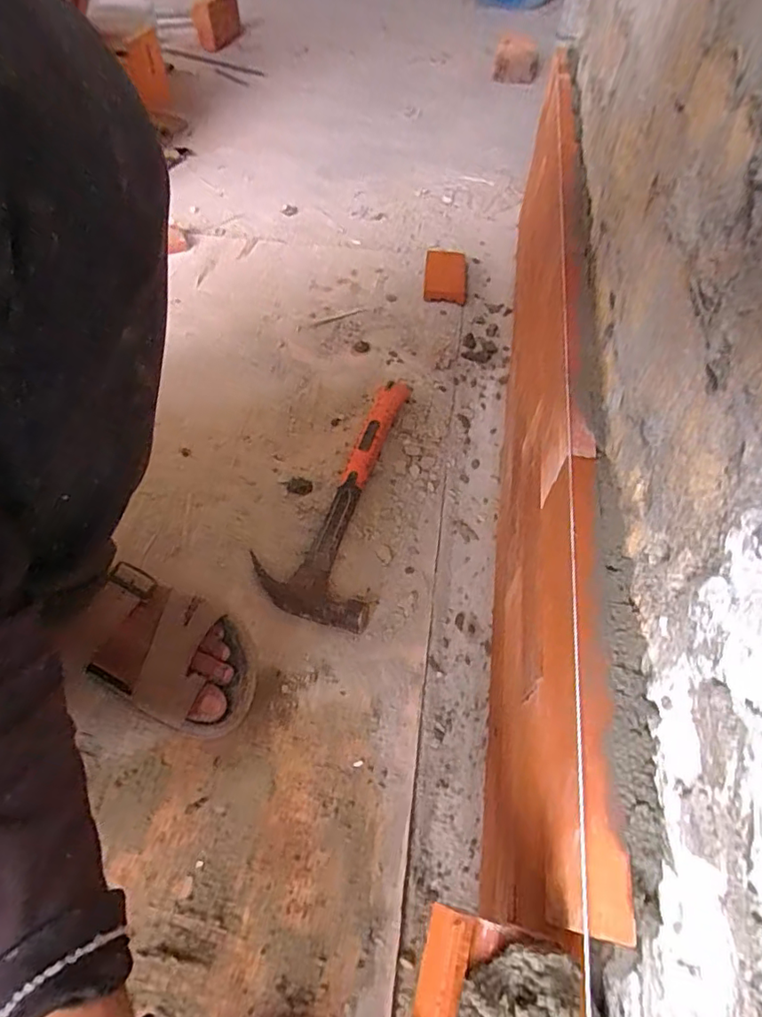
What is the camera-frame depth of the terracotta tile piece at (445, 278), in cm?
85.8
